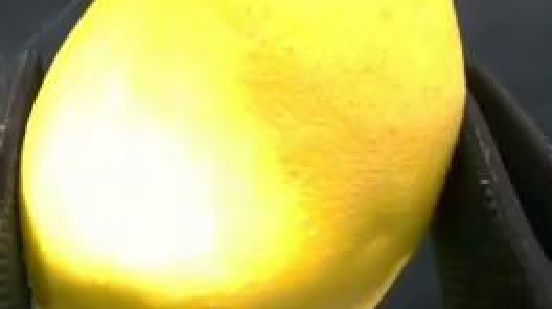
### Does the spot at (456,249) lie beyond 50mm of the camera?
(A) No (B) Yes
(B)

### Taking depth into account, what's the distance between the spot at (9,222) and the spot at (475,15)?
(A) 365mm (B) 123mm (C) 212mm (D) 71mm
(C)

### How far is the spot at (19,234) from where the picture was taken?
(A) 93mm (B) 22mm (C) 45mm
(A)

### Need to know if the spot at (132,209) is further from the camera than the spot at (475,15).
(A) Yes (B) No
(B)

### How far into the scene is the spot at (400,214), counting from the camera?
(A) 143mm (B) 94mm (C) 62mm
(B)

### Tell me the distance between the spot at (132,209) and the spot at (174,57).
20mm

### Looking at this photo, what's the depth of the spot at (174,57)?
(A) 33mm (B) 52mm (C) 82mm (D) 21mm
(C)

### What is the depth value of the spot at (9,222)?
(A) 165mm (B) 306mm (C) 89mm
(C)

